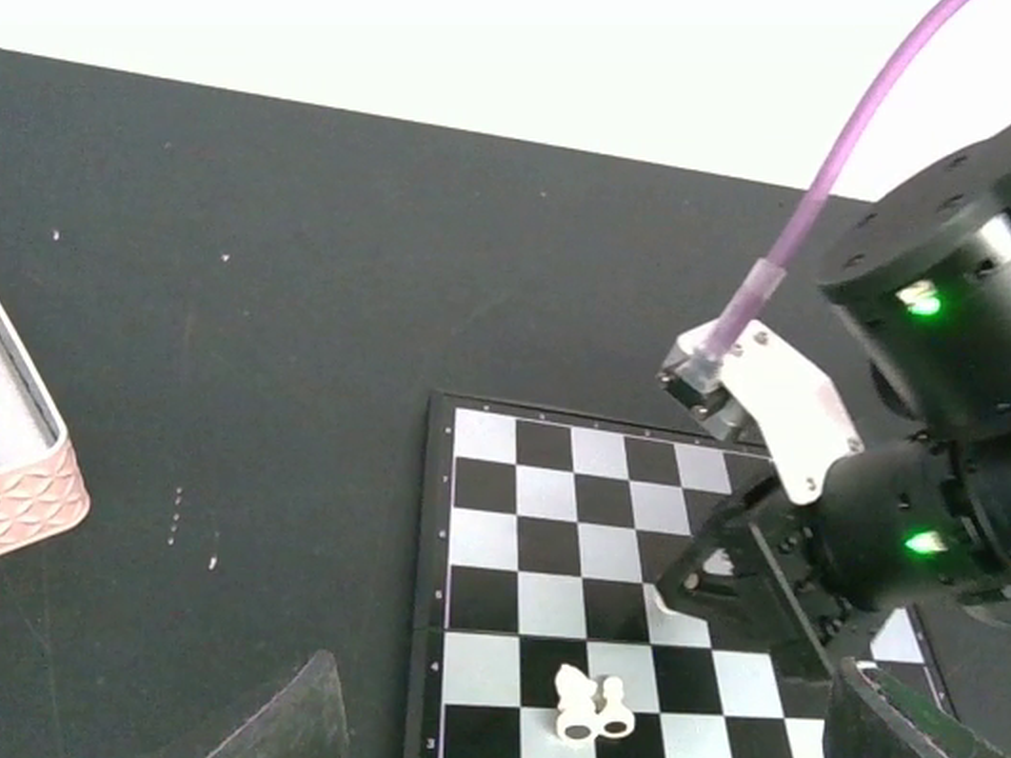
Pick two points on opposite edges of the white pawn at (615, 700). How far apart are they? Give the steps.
True span ≈ 2.5 cm
Edges: (615, 677), (615, 738)
Span in the image = 738 - 677 = 61 px
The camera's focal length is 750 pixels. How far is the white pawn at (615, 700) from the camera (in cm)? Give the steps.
Depth = focal length * true span / span in the image = 750 * 2.5 / 61 = 30.7 cm
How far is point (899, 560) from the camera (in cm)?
23.8
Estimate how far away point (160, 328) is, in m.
0.392
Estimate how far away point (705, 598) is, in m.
0.324
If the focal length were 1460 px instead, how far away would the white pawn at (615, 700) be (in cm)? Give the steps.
Depth = focal length * true span / span in the image = 1460 * 2.5 / 61 = 59.8 cm
